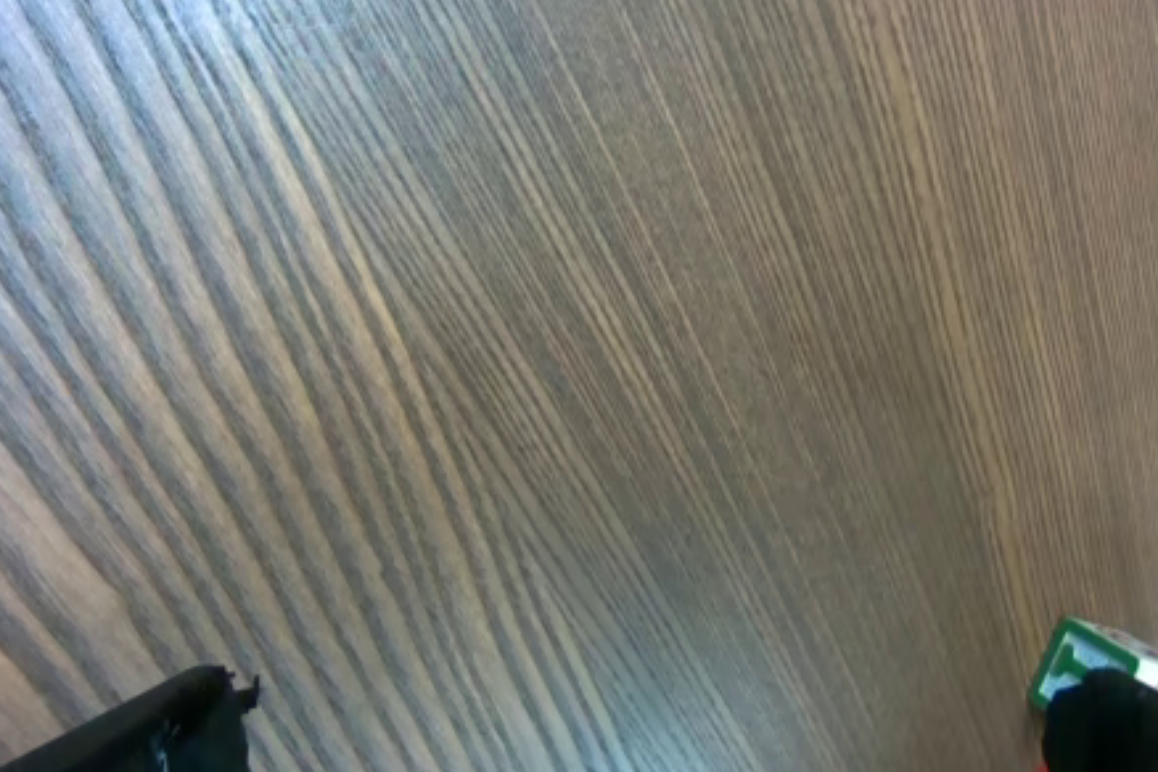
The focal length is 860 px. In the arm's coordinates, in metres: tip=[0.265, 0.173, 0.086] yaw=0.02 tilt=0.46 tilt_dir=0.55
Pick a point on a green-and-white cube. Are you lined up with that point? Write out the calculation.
Green-and-white cube: pixel (1090, 646)
Spot straight below the gripper: (476, 466)
Error right in the image ≈ 0.185 m
Error up in the image ≈ -0.078 m
Image right, in the arm's axes = (cos(yaw), sin(yaw)) = (cos(0.02), sin(0.02)) = (1.000, 0.020)
Image up, in the arm's axes = (-sin(yaw), cos(yaw)) = (-0.020, 1.000)
Move = error right · image right + error up · image up = 0.185 · (1.000, 0.020) + (-0.078) · (-0.020, 1.000) = (0.187, -0.074) m
New position = tip + move = (0.265, 0.173) + (0.187, -0.074) = (0.452, 0.099) m
Length of the move = √(0.187² + (-0.074)²) = 0.201 m
Lined up (within 0.02 m)? 0.201 ≥ 0.02, so no
